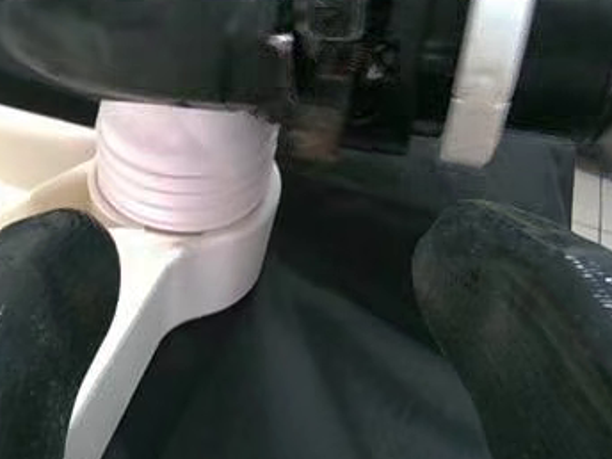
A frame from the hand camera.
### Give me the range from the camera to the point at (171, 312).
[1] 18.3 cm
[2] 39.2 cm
1

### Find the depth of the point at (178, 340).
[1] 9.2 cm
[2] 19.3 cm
2

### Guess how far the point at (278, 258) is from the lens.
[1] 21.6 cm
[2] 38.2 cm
1

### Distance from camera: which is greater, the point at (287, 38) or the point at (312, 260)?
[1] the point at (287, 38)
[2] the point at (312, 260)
2

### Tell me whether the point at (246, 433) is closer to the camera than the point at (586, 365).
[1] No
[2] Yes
1

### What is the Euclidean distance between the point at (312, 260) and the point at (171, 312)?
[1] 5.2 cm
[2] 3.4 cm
1

